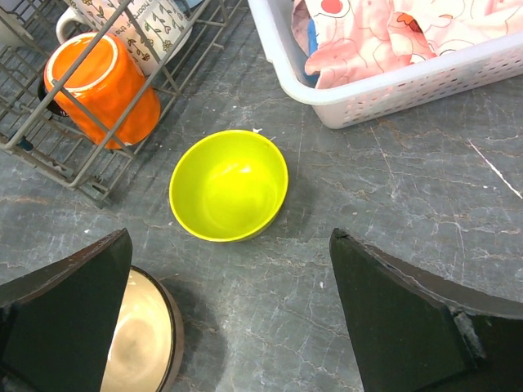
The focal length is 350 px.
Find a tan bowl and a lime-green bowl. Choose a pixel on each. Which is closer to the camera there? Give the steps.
Tan bowl: at (145, 353), depth ≈ 32.5 cm
Lime-green bowl: at (229, 180), depth ≈ 37.4 cm
Compare the depths: 32.5 < 37.4
Closer to the camera: tan bowl
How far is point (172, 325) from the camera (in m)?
0.271
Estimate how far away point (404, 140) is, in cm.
34.9
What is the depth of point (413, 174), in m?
0.334
